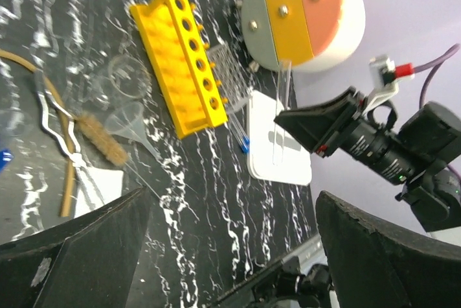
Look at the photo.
Operator: To bring the amber rubber tube to the middle of the view, should the image content be dragged right or left?
Robot: right
Operator: If a conveyor moved the amber rubber tube sideways until it reached the gripper, would it carry the amber rubber tube left or right in the camera image?
Robot: right
